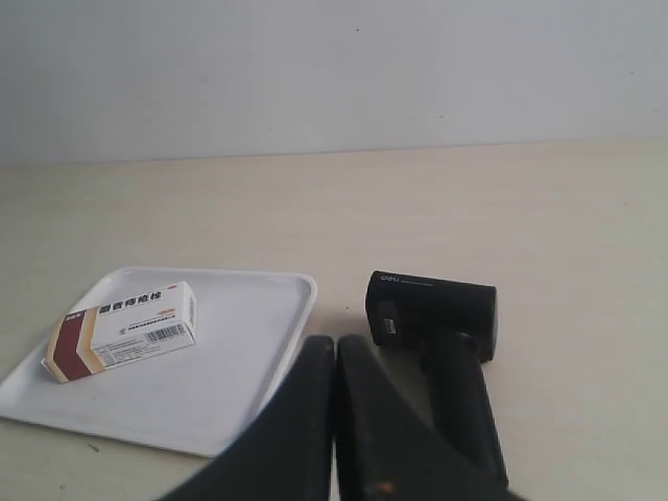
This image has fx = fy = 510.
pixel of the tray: column 245, row 355
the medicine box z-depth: 444 mm
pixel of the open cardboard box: not in view
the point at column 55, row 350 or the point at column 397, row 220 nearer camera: the point at column 55, row 350
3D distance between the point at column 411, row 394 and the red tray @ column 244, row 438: no red tray in this image
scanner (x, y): column 438, row 334
